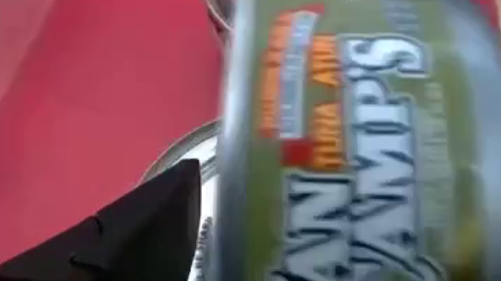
[request] how far away is the tuna can at (372, 155) from the camera in this shot
Use centimeters. No need to be exact.
[reply] around 6 centimeters
[request] In the camera's picture, would you move the gripper up or down to point at the tuna can at (372, 155)?
[reply] up
